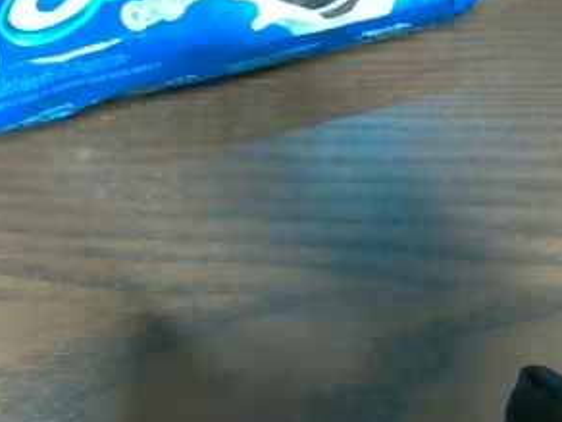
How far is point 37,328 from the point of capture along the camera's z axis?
0.182m

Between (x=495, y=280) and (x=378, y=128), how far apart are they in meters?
0.061

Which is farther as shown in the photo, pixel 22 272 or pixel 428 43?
pixel 428 43

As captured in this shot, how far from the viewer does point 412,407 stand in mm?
177

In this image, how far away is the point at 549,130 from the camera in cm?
21.6

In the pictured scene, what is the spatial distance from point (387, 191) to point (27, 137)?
12.4 cm

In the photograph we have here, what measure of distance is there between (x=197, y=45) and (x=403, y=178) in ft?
0.257

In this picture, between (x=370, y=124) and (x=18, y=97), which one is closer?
(x=18, y=97)

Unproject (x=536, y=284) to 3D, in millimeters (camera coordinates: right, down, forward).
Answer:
(74, 21, 194)

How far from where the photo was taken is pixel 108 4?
0.184 metres

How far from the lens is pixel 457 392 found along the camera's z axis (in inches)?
7.07

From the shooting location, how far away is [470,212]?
20.3 cm

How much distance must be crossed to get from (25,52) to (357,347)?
13.2cm

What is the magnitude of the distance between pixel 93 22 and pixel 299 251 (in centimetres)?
9.4

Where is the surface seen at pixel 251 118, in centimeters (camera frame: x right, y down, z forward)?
(-1.1, -3.2, 21.5)

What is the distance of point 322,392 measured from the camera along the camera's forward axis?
7.02 inches

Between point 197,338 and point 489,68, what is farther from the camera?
point 489,68

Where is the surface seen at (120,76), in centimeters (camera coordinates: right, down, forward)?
(-5.1, -4.3, 19.2)

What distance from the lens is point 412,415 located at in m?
0.177

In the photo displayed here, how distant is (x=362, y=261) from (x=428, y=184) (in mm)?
35

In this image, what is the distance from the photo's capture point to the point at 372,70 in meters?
0.225
